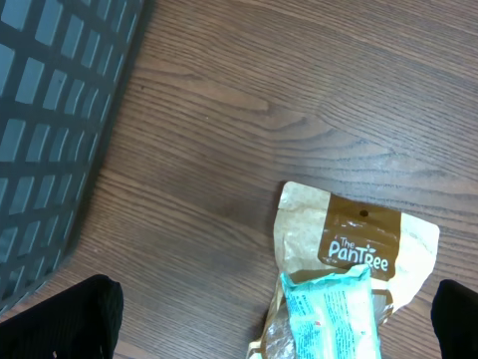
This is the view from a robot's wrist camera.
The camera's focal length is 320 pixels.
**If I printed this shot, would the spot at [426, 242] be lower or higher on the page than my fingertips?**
higher

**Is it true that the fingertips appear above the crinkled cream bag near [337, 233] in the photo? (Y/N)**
N

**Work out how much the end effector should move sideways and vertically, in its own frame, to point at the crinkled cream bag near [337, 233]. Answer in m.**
right 0.056 m, down 0.094 m

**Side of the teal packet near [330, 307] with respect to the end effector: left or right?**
right

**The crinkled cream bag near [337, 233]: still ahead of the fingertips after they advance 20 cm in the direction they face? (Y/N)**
N

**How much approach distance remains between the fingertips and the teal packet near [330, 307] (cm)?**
about 12.2 cm

